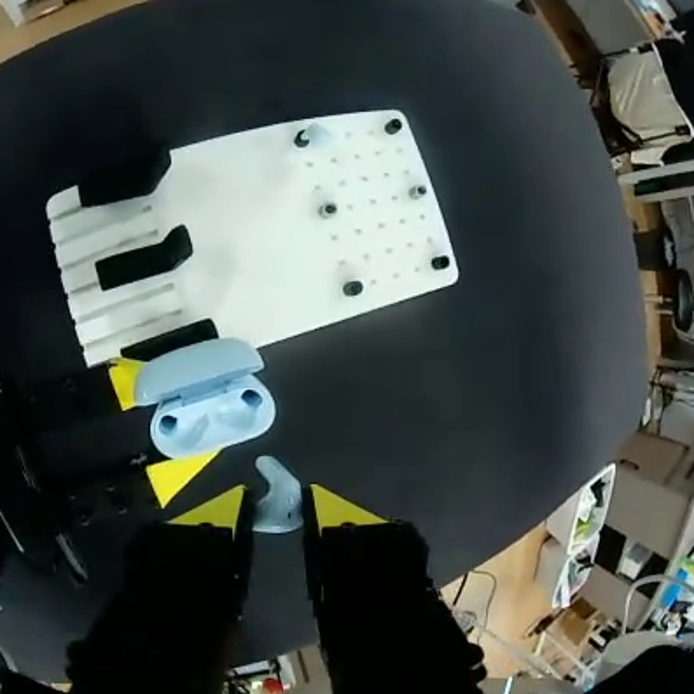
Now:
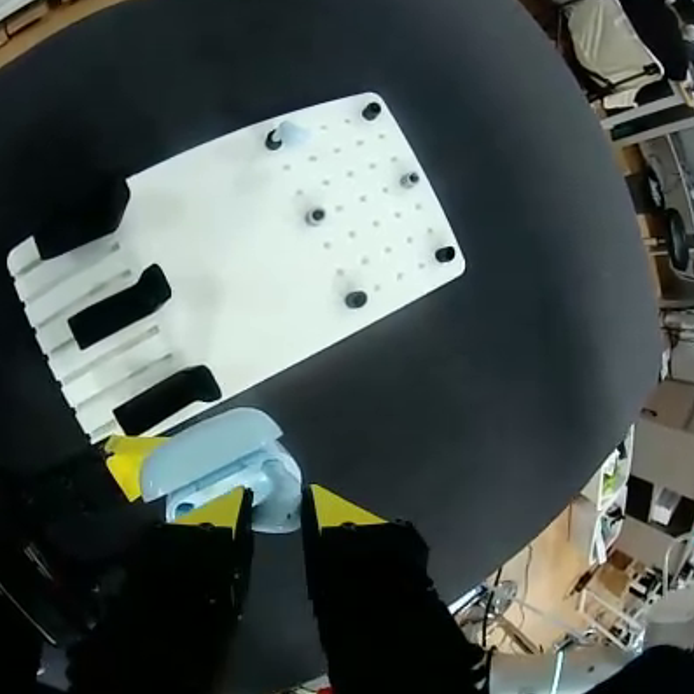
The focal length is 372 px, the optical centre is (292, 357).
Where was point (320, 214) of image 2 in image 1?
[332, 209]
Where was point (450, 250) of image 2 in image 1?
[445, 260]
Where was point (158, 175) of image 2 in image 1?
[196, 152]
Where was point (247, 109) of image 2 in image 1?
[285, 107]
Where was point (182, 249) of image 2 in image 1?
[206, 219]
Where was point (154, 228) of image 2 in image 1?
[185, 197]
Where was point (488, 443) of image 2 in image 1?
[461, 447]
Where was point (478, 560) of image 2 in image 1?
[437, 564]
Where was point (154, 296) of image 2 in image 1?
[176, 253]
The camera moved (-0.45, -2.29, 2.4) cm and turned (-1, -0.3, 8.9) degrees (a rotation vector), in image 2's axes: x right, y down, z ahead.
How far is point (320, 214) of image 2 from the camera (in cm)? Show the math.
Match in image 1: (332, 209)
Lens distortion: too large to triangulate
Estimated depth ≈ 22.1 cm
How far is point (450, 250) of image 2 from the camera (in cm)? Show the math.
Match in image 1: (445, 260)
Lens distortion: too large to triangulate
Estimated depth ≈ 24.2 cm
